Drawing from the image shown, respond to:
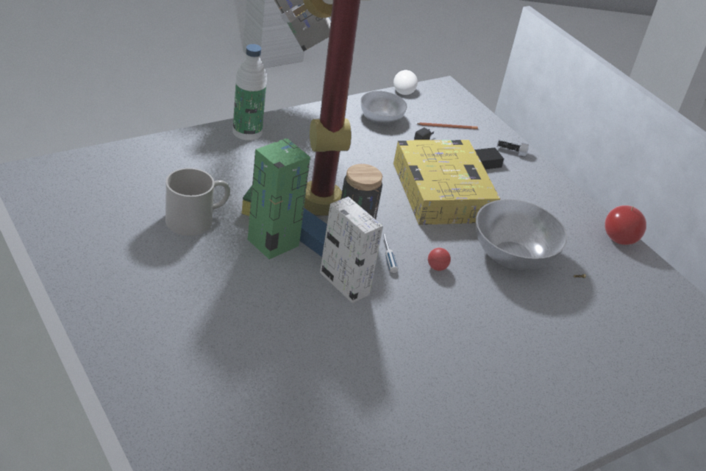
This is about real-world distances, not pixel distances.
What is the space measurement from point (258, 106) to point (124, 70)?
1949 mm

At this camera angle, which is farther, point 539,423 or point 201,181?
point 201,181

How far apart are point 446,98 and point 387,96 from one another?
0.563 ft

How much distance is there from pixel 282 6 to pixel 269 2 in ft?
6.10

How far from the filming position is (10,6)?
3982 mm

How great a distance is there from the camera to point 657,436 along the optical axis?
1524 millimetres

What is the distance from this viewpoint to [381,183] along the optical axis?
1711 mm

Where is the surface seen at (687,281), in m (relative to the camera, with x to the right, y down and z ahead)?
(0.650, 0.089, 1.822)

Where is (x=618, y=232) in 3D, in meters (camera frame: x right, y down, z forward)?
(0.522, -0.006, 1.843)

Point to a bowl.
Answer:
(382, 107)

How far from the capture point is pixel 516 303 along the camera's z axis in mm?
1704

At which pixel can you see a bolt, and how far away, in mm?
(515, 147), 2074 mm

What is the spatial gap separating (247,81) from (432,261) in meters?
0.54

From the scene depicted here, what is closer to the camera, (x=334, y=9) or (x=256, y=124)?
(x=334, y=9)

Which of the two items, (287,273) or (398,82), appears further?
(398,82)

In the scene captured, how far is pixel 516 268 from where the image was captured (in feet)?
5.72

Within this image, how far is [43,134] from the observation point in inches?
130.47

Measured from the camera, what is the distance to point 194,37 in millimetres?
3998

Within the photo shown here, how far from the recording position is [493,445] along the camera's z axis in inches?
56.82
